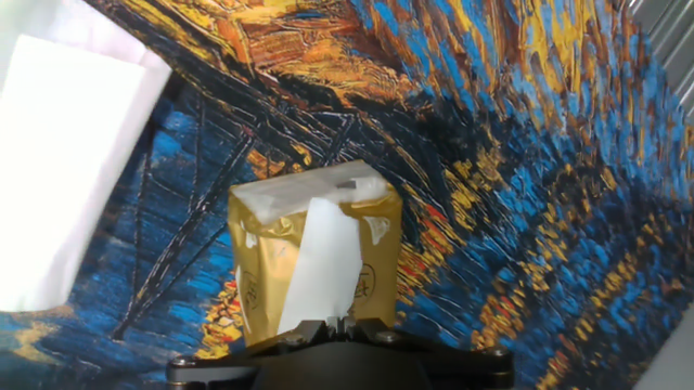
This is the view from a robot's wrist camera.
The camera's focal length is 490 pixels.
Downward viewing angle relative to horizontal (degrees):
54
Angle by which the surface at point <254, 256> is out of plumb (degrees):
13
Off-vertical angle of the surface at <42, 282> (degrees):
87
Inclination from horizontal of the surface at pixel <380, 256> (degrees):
16
